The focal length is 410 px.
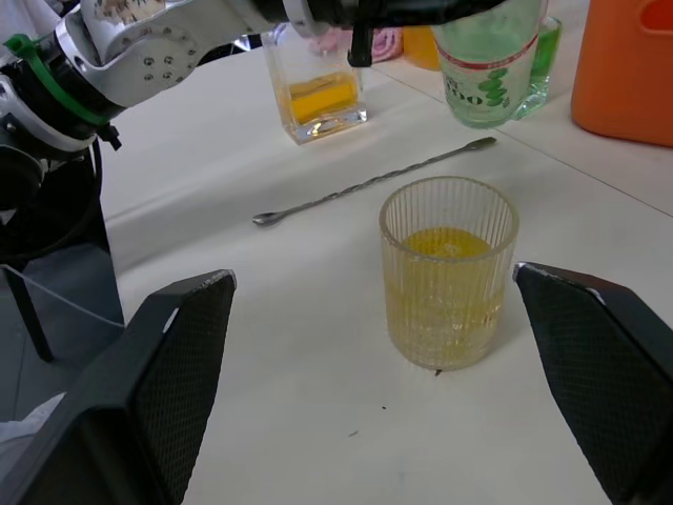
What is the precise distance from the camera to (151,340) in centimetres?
6.4

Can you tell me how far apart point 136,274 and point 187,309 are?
0.984ft

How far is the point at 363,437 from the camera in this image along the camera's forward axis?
0.716 ft

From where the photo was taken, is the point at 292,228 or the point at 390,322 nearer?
the point at 390,322

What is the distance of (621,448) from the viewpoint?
0.067m

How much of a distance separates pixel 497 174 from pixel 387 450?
0.261m

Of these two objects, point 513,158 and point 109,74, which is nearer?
point 109,74

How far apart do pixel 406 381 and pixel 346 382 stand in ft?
0.115

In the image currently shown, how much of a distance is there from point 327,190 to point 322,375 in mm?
189

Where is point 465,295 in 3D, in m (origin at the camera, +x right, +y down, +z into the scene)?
(0.066, 0.023, 0.208)

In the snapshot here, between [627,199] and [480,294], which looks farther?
[627,199]

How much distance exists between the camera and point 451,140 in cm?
42.7

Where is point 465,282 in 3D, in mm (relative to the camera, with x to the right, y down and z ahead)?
(64, 16, 202)

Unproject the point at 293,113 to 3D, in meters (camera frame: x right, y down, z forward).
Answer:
(-0.044, -0.147, 0.446)

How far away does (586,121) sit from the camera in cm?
40.1

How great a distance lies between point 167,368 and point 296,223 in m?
0.294

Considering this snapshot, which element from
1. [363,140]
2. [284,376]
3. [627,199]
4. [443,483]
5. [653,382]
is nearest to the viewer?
[653,382]

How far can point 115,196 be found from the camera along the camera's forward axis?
0.433m

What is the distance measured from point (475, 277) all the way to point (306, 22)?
17.6cm

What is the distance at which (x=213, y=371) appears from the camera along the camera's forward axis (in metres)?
0.088

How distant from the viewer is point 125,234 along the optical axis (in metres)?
0.383

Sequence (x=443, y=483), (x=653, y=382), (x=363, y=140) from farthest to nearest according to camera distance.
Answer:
(x=363, y=140) → (x=443, y=483) → (x=653, y=382)

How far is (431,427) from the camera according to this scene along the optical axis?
0.217 metres
